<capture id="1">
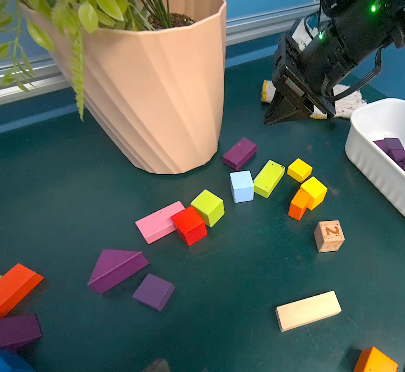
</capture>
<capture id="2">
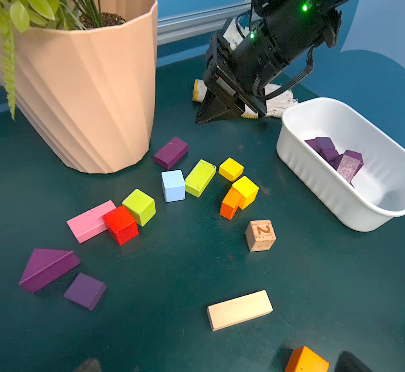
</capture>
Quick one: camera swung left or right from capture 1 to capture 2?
Right.
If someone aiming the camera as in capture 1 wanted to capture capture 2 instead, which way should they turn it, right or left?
Right.
